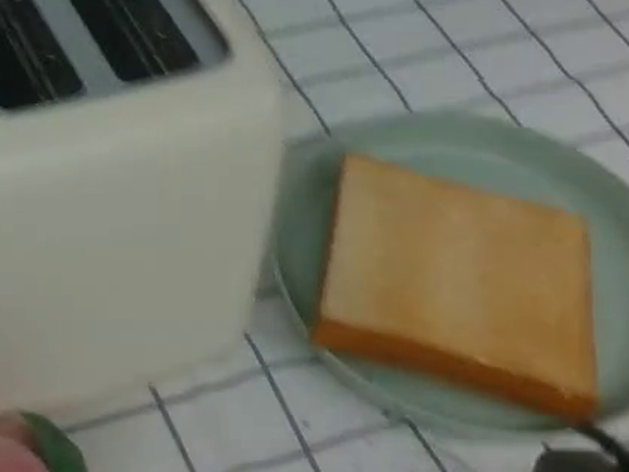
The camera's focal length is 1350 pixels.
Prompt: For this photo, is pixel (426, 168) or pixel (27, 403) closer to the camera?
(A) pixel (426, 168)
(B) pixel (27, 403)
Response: B

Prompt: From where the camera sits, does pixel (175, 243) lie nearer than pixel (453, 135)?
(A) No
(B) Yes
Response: B

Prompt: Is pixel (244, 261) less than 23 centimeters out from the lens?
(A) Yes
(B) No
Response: B

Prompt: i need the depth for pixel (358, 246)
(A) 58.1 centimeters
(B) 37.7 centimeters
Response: A

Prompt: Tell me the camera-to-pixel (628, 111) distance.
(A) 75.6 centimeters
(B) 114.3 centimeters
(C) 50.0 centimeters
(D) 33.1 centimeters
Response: A

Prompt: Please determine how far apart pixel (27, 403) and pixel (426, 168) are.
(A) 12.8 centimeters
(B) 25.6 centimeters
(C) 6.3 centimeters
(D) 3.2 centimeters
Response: B

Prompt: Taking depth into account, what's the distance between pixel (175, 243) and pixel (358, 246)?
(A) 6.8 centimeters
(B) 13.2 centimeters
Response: B

